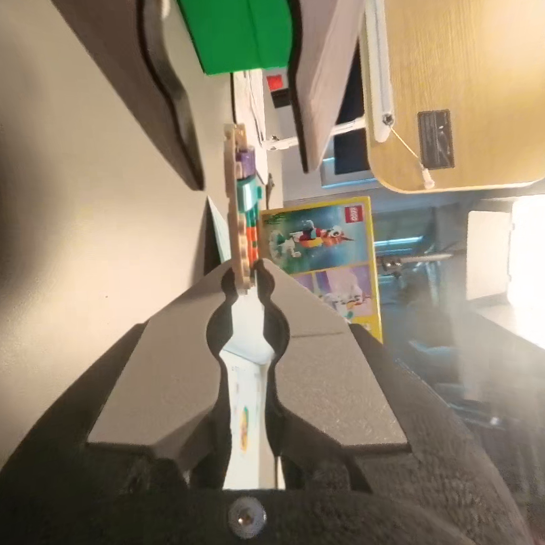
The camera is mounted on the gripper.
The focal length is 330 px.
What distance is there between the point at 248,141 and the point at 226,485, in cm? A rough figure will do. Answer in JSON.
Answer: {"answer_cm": 37}
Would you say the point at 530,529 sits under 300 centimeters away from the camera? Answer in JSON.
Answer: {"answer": false}
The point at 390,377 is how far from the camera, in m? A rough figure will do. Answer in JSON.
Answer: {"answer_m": 0.08}
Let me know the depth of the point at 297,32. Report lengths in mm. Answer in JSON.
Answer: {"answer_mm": 79}
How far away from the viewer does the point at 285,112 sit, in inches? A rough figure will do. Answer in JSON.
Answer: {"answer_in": 138}
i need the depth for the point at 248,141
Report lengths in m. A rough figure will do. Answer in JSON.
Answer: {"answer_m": 0.42}
